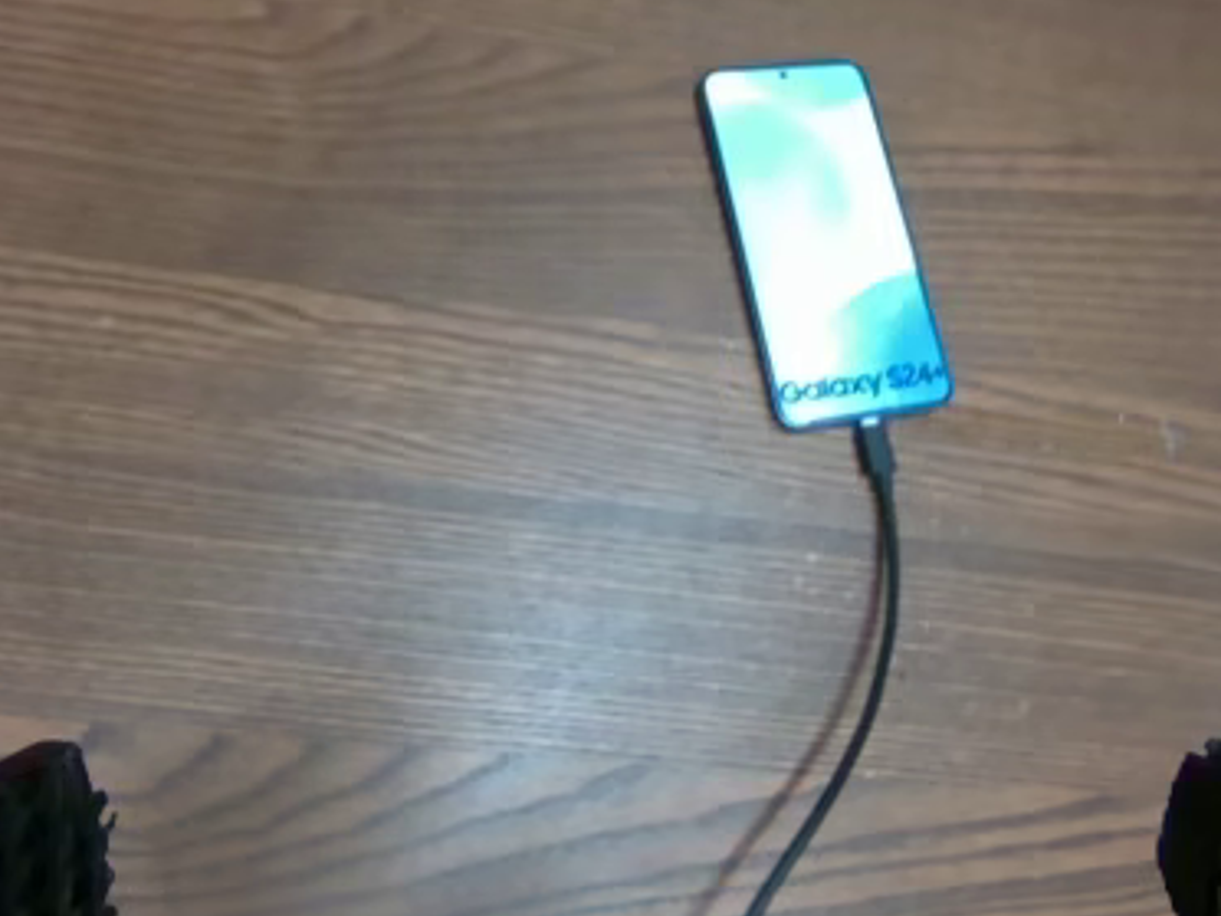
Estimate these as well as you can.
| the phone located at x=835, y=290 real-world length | 0.155 m |
